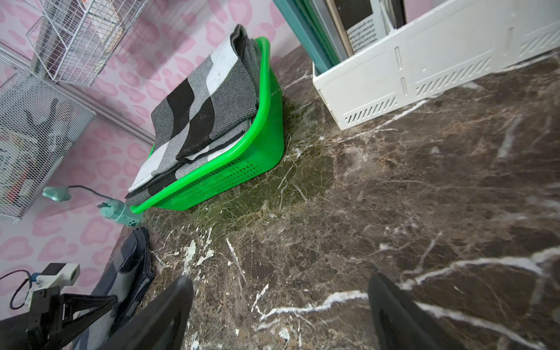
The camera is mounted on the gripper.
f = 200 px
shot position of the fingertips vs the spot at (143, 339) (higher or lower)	higher
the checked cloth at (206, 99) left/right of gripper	left
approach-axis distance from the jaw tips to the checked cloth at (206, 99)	29 cm
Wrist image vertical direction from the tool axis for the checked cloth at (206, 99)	up
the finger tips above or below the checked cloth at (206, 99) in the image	below
